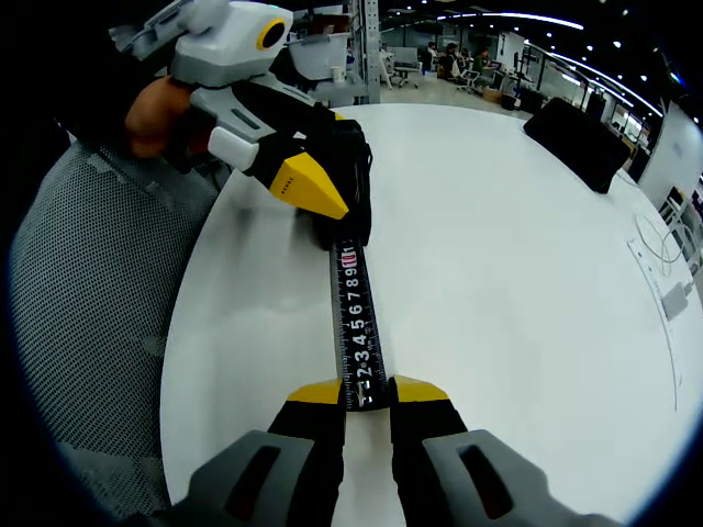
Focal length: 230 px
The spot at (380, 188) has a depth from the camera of 230 mm.
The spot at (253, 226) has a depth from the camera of 211 mm.
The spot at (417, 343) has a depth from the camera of 139 mm.
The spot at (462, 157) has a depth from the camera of 270 mm.
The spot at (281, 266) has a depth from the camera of 180 mm.
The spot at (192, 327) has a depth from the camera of 150 mm.
